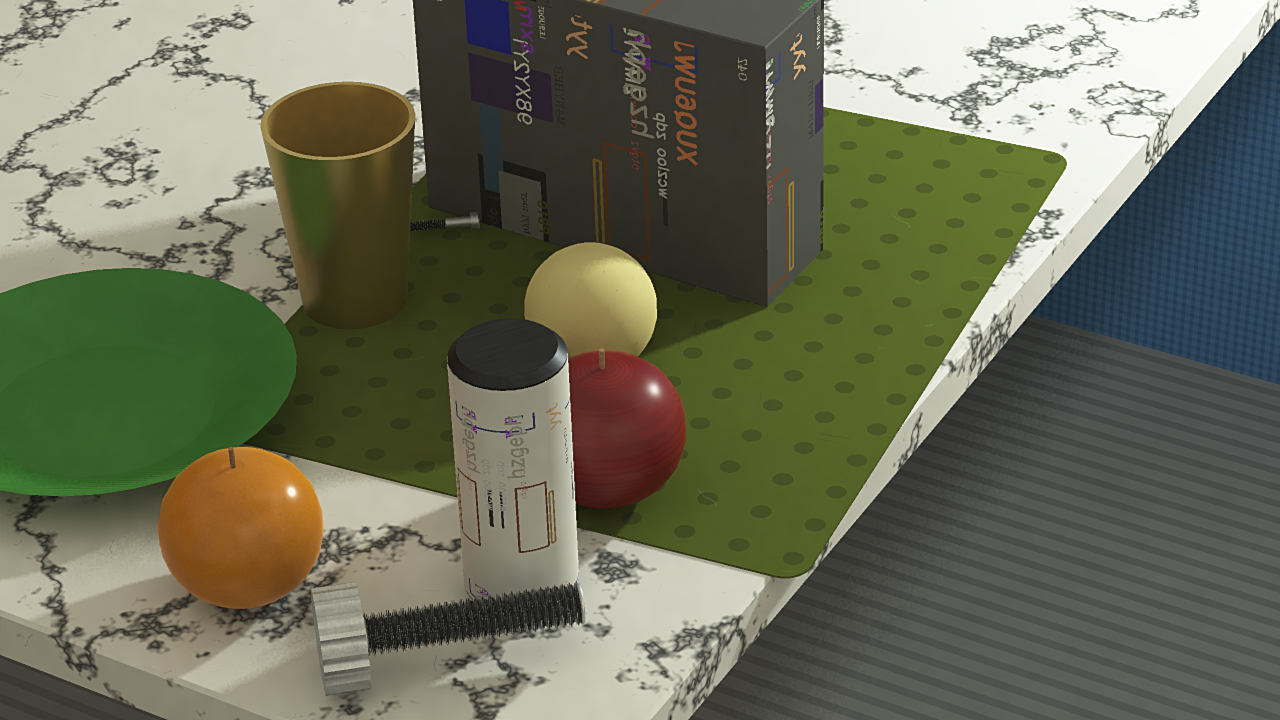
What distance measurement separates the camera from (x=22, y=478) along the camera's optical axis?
1.550m

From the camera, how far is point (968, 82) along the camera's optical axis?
1.860 m

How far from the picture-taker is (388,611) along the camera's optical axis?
1.426 metres

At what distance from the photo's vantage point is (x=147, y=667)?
1450 mm

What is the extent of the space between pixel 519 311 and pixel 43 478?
269 millimetres

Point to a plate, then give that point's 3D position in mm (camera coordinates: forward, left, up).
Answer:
(131,377), at (1629, 257, -9)

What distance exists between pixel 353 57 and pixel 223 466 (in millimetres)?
505

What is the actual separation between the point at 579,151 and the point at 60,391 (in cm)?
29.5

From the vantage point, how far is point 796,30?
1.610 metres

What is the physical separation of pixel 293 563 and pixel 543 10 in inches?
13.73

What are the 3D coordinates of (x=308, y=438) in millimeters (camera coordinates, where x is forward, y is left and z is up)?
(1588, 163, -39)

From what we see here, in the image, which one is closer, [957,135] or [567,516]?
[567,516]

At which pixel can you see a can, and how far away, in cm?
(513,457), 141.4 cm

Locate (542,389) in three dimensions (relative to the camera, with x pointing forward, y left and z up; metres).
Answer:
(1.400, 0.042, -0.013)

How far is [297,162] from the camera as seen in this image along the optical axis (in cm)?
160.1

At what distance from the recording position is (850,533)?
282.8 centimetres

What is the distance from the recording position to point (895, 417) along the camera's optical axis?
158.8 cm

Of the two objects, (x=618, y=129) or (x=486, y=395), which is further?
(x=618, y=129)

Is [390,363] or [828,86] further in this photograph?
[828,86]
